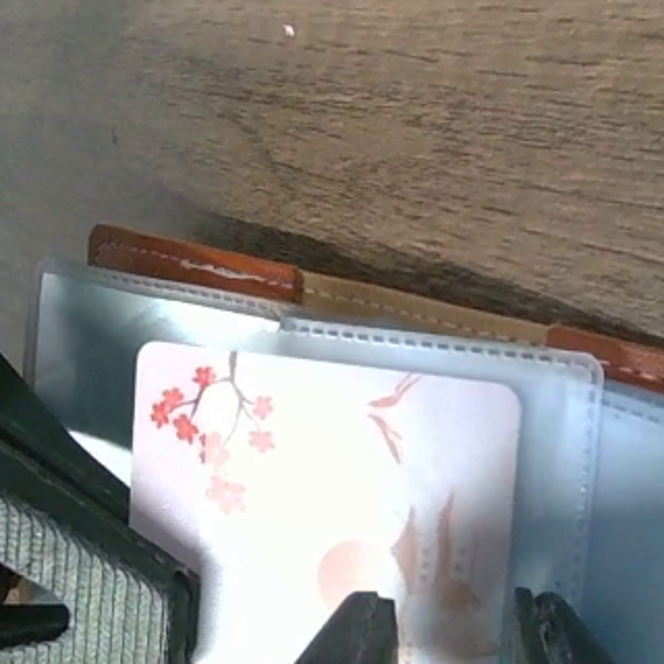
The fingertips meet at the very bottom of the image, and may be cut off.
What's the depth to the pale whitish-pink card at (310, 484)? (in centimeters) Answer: 10.6 cm
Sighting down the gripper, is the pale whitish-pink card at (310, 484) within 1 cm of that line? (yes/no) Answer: no
